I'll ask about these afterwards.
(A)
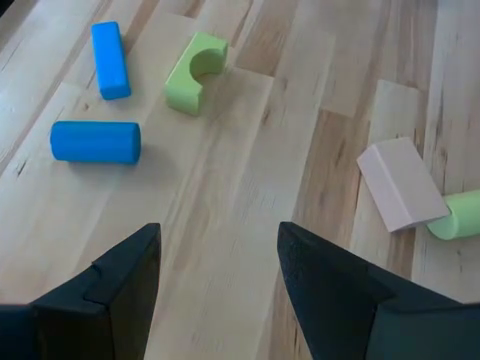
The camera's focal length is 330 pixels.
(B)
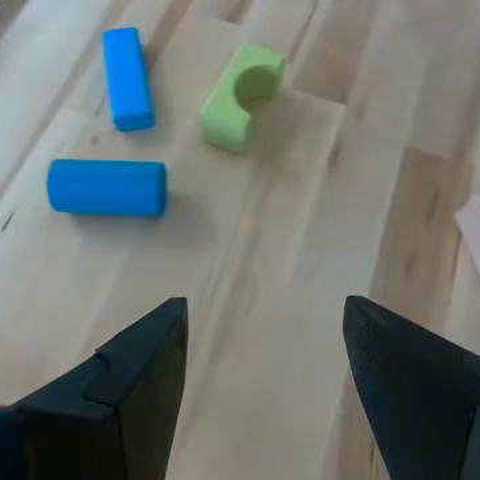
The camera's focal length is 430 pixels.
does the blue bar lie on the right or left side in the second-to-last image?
left
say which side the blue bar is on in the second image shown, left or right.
left
